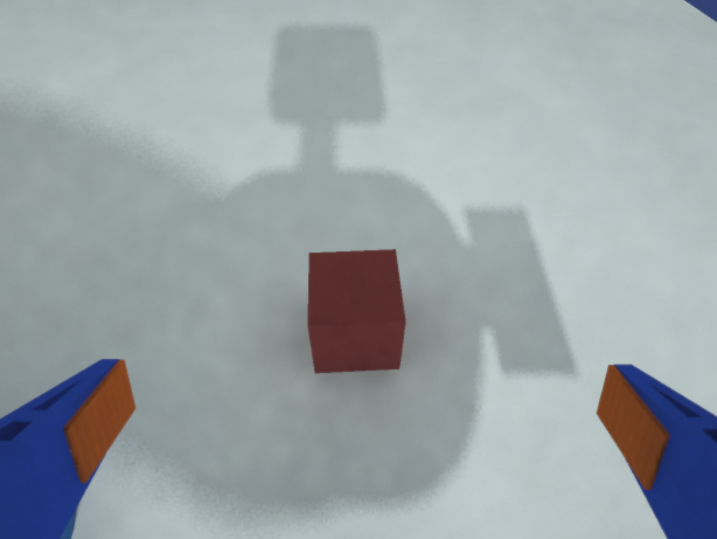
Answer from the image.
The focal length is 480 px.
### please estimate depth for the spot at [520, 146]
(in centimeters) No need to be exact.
~23 centimeters.

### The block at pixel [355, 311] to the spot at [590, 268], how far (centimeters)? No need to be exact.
~10 centimeters.

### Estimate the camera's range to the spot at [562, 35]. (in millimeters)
~308 millimeters.

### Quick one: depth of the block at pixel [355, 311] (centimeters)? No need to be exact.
~13 centimeters.

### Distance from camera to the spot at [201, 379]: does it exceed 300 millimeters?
No.

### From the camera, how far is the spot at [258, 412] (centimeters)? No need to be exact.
~14 centimeters.

